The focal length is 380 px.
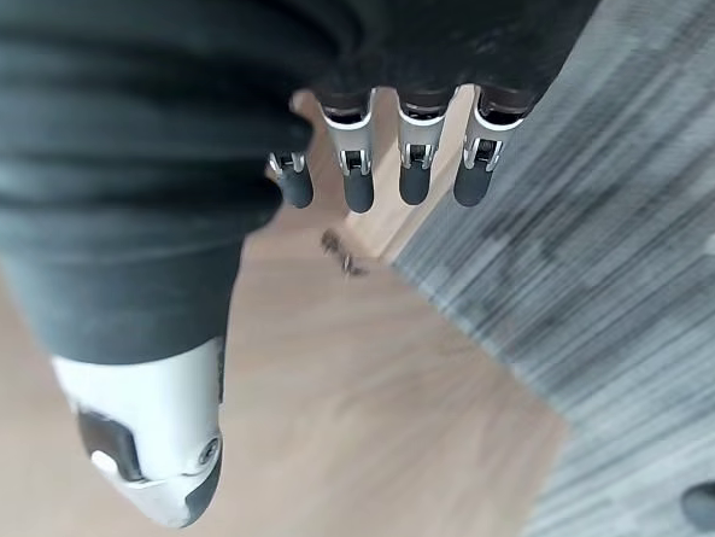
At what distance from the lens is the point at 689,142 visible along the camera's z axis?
0.50 metres

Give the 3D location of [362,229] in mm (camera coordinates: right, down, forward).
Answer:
(7, -72, 719)

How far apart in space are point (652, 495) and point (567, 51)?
694mm

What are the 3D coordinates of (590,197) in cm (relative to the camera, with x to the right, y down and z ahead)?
(33.0, -10.1, 56.3)

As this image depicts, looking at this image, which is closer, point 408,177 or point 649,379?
point 408,177

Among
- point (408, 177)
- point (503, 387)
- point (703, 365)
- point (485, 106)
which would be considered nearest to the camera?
point (485, 106)

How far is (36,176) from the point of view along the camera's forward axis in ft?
0.13

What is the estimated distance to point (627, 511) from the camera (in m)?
0.56

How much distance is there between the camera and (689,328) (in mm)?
506

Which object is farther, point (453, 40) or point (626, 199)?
point (626, 199)

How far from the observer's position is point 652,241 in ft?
1.72

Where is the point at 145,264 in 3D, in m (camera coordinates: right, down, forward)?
(-0.027, 0.000, 0.048)

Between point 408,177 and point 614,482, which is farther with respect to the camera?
point 614,482

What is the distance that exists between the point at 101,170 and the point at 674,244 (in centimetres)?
64.1

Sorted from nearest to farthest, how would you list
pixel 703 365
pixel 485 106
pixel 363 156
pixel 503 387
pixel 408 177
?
pixel 485 106 → pixel 363 156 → pixel 408 177 → pixel 703 365 → pixel 503 387

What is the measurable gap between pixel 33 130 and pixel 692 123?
0.66 m

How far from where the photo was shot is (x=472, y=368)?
0.64 m

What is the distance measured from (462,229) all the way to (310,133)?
0.64m

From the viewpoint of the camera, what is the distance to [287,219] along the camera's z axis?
61.4cm

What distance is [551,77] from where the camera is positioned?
0.292ft

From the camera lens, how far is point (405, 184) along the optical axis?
194 millimetres

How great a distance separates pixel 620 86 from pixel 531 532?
0.70 m

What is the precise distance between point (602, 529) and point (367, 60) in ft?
2.51
